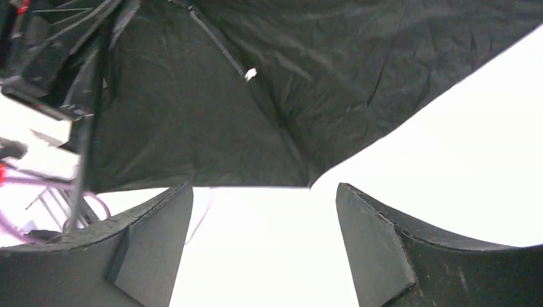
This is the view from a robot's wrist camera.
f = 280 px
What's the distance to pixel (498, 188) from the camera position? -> Pixel (498, 188) sits about 46.5 cm away.
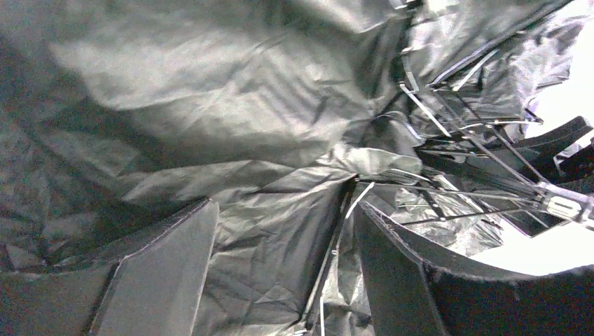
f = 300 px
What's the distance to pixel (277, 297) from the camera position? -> Pixel (277, 297) sits about 22.8 cm away.
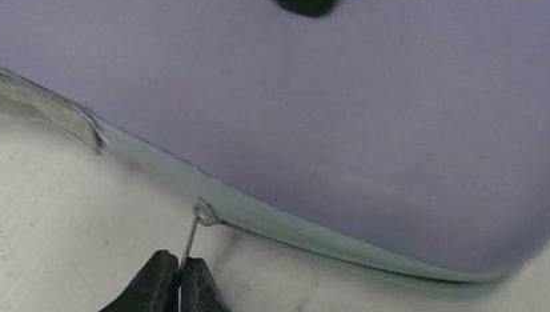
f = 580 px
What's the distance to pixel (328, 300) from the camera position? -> Pixel (328, 300) sits about 16.6 cm away.
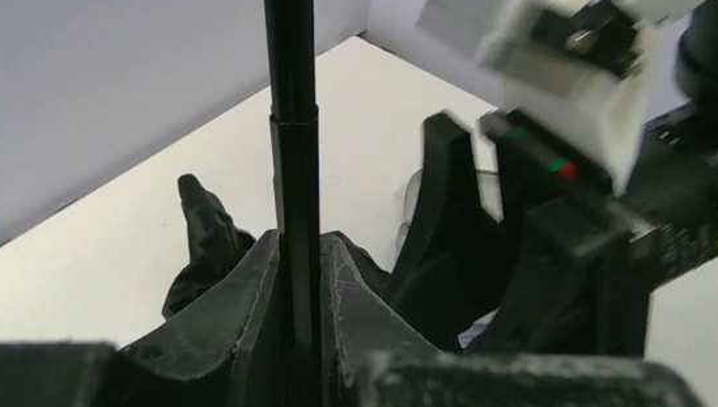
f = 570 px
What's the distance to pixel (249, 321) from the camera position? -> Pixel (249, 321) sits about 8.7 cm away.
